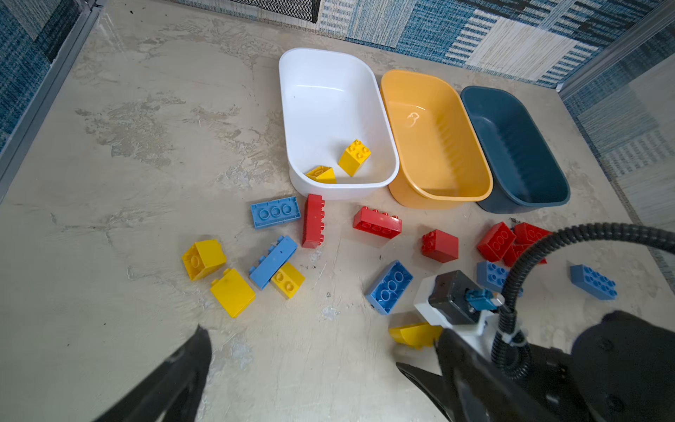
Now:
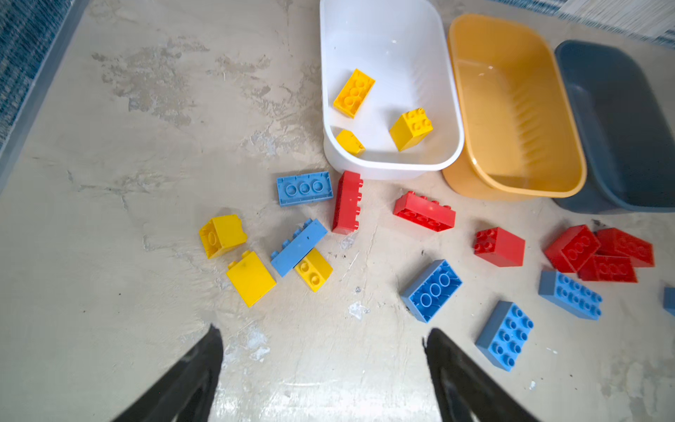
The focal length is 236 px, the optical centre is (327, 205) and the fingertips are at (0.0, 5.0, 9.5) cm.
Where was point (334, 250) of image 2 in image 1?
[305, 263]
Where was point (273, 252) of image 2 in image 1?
[251, 267]
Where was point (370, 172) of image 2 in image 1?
[329, 193]
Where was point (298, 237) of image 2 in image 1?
[273, 252]
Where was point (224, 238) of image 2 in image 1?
[206, 259]
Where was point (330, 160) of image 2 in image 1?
[296, 187]
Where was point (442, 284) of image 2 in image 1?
[397, 280]
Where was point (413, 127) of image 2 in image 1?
[357, 156]
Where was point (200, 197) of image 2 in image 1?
[182, 227]
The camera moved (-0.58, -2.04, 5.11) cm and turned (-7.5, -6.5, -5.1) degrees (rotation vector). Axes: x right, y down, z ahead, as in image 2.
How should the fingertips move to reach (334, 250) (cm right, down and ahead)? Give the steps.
Match in image 1: (305, 263)
Lens distortion: small, but non-square pixels can throw off triangulation
Depth ~ 27.9 cm
Right of the camera ~ 0.9 cm
Down from the camera ~ 5.0 cm
Offset = (right, down, depth) - fingertips = (0.9, 5.0, 27.9) - (0.0, 5.0, 9.5) = (0.9, 0.0, 18.4) cm
Between the fingers? no
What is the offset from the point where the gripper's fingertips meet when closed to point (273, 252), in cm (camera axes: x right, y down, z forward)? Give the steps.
Match in image 1: (251, 267)
Lens distortion: small
Corrected for the turn = (251, 267) rotated by (7.5, 6.5, 5.1) degrees = (277, 228)
Disparity in y = 228 - 252 = -24 px
Pixels from centre = 228 - 205 = 23 px
Depth = (focal length * move down - pixels from centre * move ahead) / disparity = (236 * (-2.04) - 23 * 5.11) / (-24) = (-481.44 - 117.53) / (-24) = -598.97 / (-24) = 25.0 cm
Right of the camera ~ -5.7 cm
Down from the camera ~ 4.7 cm
Offset = (right, down, depth) - fingertips = (-5.7, 4.7, 25.0) - (0.0, 5.0, 9.5) = (-5.7, -0.3, 15.5) cm
Between the fingers? no
